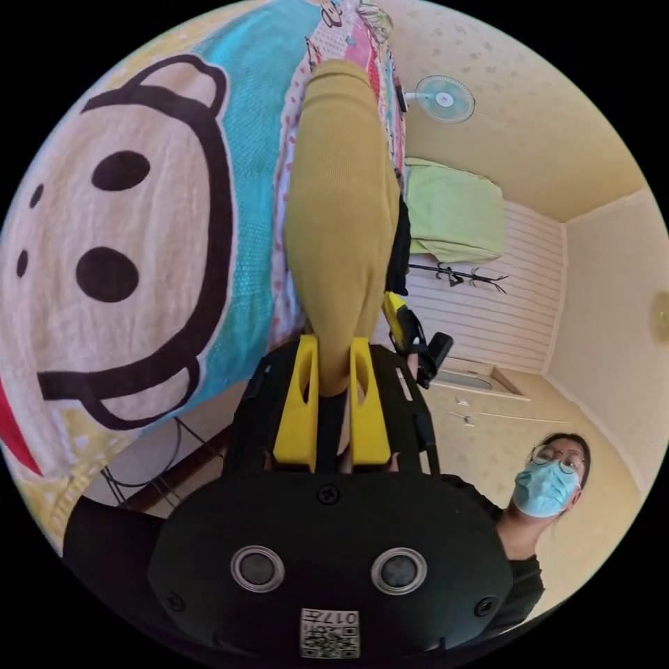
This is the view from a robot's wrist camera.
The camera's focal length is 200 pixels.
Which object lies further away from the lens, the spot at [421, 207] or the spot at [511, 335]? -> The spot at [511, 335].
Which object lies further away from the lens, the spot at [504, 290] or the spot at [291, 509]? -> The spot at [504, 290].
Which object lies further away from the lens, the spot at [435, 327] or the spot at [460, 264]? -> The spot at [435, 327].
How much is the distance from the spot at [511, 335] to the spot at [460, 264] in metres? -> 1.16 metres.
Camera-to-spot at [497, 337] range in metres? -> 2.03 metres.
